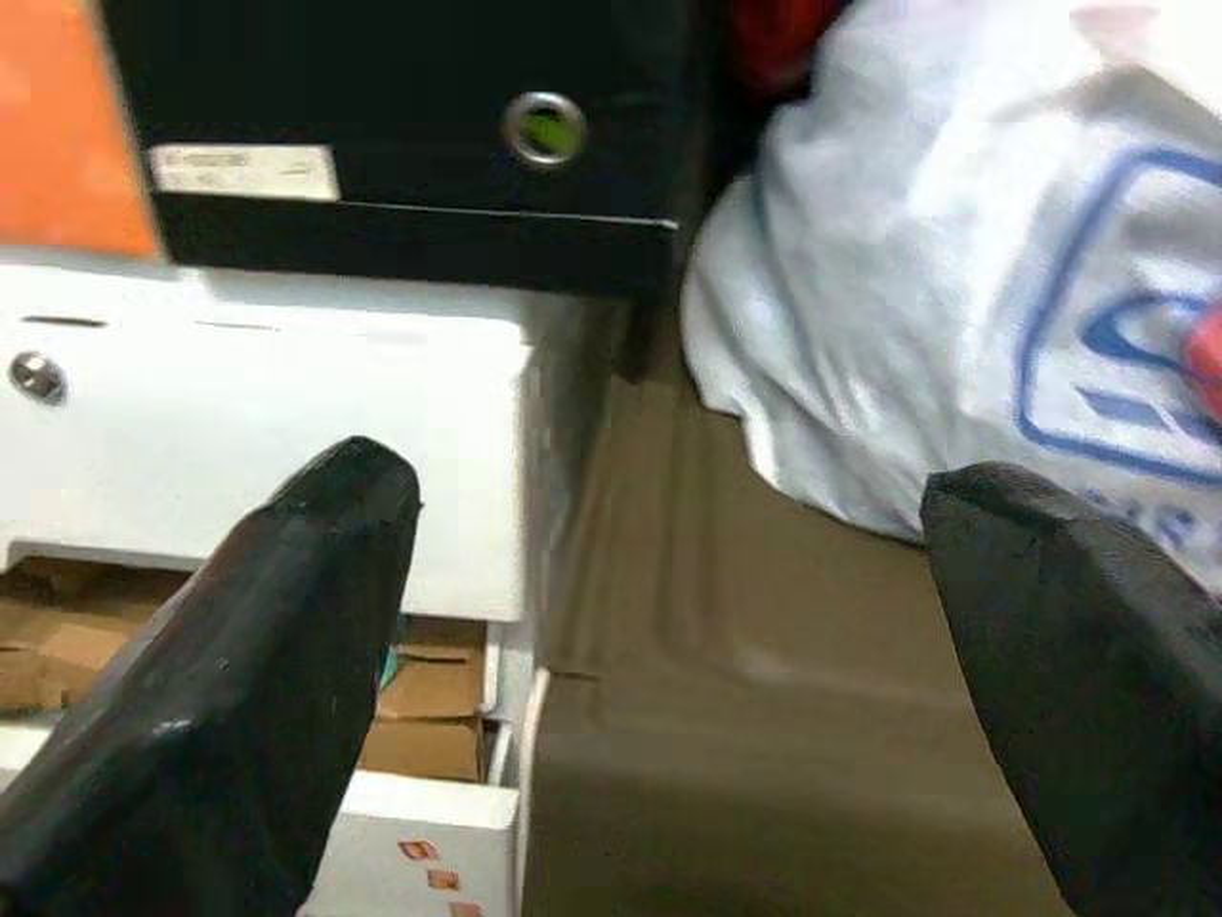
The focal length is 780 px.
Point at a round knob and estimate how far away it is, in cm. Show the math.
Location: (545, 123)
Endpoints: (505, 130), (587, 130)
Size in pixels = 587 - 505 = 82 px
Actual size ~ 2.9 cm
Depth = focal length * actual size / size in pixels = 780 * 2.9 / 82 = 27.6 cm
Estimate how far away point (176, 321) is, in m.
0.335
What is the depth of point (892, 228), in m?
0.265
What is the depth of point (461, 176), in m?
0.282
